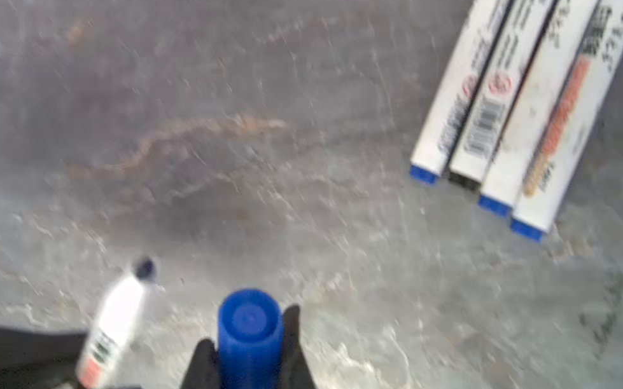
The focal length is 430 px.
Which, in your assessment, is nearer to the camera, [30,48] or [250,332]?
[250,332]

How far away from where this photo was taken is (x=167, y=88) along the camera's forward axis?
26.4 centimetres

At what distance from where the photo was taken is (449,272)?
21.9 cm

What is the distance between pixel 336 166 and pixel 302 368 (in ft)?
0.504

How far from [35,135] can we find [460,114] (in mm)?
294

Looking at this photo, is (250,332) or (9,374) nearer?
(250,332)

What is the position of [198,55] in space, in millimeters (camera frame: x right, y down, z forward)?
(-72, -83, 257)

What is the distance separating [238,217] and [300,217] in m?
0.037

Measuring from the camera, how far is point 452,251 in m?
0.219

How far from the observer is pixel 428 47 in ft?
0.721

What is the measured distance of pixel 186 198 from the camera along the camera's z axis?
0.851ft

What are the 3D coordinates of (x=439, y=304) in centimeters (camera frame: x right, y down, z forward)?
(5.7, 4.5, 22.1)

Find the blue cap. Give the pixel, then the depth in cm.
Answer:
(247, 372), 8.7 cm

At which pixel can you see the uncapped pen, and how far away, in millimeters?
[118,326], 131 millimeters

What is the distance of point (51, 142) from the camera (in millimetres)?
295

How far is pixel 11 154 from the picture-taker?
30.7 cm

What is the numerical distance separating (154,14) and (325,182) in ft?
0.525

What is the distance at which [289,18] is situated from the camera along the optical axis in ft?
0.788

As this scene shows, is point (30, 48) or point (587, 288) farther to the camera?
point (30, 48)
